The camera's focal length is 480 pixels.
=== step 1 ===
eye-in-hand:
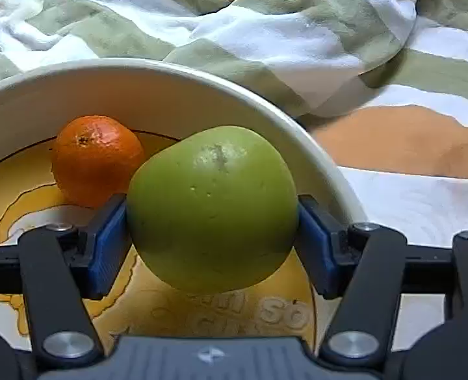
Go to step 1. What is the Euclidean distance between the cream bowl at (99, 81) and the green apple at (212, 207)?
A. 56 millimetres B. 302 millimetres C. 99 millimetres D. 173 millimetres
C.
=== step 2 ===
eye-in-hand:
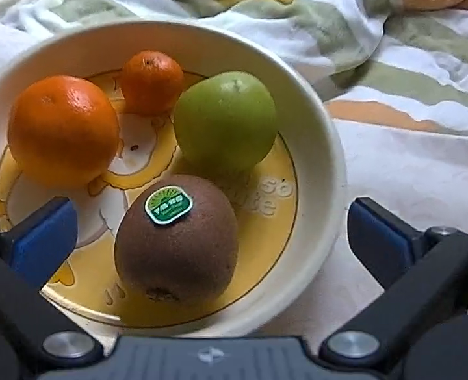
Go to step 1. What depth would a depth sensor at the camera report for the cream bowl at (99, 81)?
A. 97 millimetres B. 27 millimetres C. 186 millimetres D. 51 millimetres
C.
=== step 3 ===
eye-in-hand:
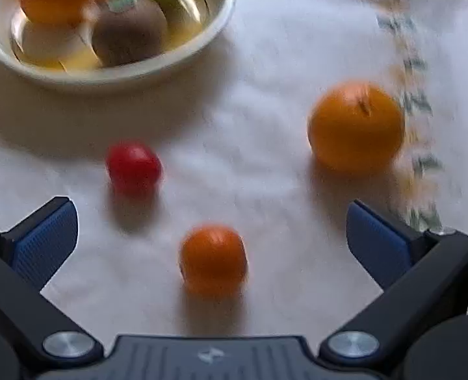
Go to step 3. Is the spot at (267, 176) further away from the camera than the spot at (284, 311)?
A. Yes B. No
A.
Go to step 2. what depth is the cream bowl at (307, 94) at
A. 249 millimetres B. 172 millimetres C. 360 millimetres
A.
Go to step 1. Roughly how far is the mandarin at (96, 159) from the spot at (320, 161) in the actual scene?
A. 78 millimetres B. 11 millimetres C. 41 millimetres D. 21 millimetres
A.
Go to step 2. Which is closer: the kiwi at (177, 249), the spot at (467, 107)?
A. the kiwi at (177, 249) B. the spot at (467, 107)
A.
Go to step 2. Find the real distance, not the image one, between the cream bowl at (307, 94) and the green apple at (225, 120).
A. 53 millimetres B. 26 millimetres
A.
